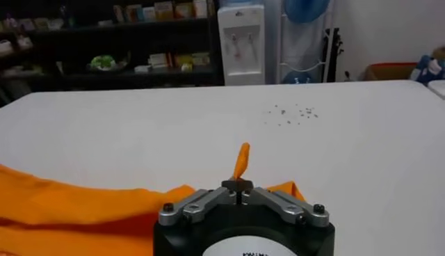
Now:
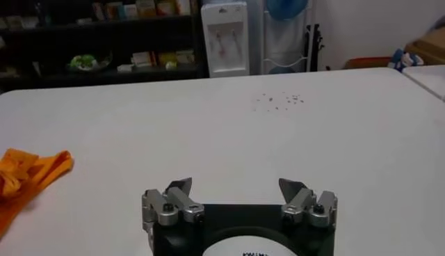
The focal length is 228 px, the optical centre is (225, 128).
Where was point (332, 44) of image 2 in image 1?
[351, 49]
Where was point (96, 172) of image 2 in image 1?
[106, 182]
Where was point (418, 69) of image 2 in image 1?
[442, 84]
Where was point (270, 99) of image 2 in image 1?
[284, 111]
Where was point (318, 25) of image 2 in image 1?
[337, 29]
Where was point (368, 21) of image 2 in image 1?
[391, 25]
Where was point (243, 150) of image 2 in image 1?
[252, 166]
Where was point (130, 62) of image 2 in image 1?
[147, 63]
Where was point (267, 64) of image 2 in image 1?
[283, 68]
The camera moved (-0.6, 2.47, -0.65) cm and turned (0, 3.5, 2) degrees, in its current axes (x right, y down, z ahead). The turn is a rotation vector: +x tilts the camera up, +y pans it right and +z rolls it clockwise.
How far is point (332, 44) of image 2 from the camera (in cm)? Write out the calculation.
In image 1: (351, 49)
Lens distortion: small
Corrected for the turn = (351, 49) rotated by (0, -3.5, -2) degrees = (331, 47)
Shift in y = 47 - 44 = 3 px, too small to triangulate
Estimated depth ~ 185.3 cm
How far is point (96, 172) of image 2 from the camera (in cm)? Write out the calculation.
In image 1: (106, 182)
Lens distortion: small
Corrected for the turn = (106, 182) rotated by (0, -3.5, -2) degrees = (90, 188)
Shift in y = 188 - 172 = 16 px
Pixels from centre = 188 - 128 = 60 px
Depth = (focal length * move down - pixels from centre * move ahead) / shift = (228 * 2.47 - 60 * (-0.65)) / 16 = (563.16 - (-39)) / 16 = 602.16 / 16 = 37.6 cm
